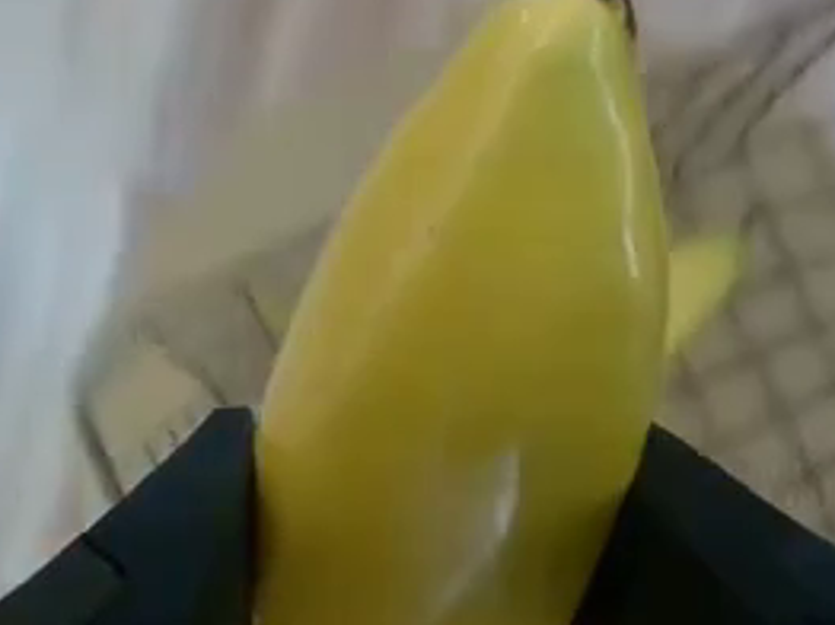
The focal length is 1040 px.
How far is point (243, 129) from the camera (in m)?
0.41
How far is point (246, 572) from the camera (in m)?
0.09
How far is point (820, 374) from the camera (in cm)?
41.2
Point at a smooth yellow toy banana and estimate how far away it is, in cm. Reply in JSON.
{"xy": [470, 365], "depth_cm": 8.4}
